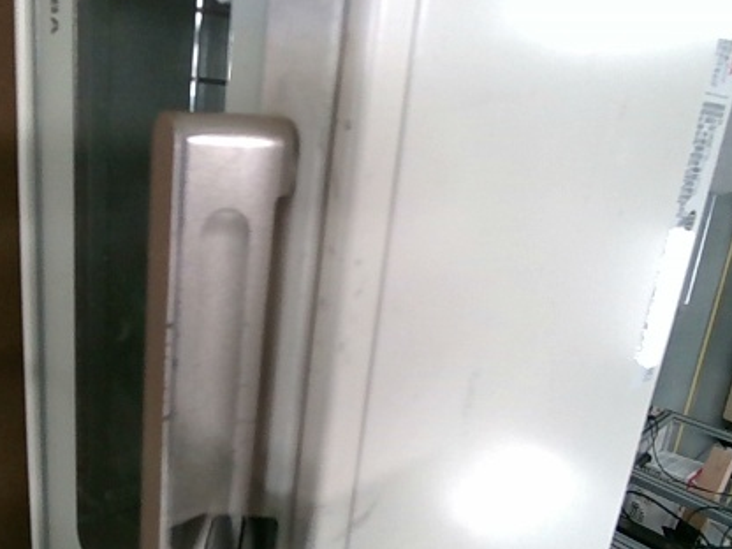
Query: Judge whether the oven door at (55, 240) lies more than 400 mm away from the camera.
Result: no
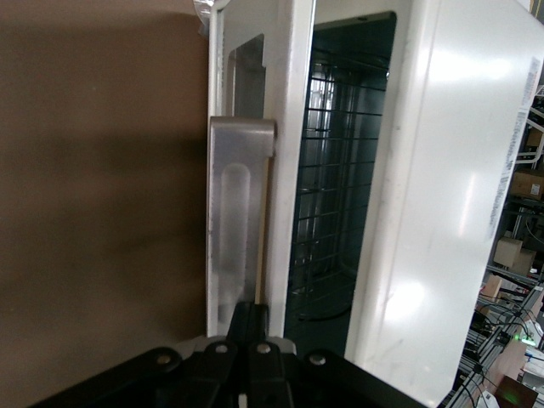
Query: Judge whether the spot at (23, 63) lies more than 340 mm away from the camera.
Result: no
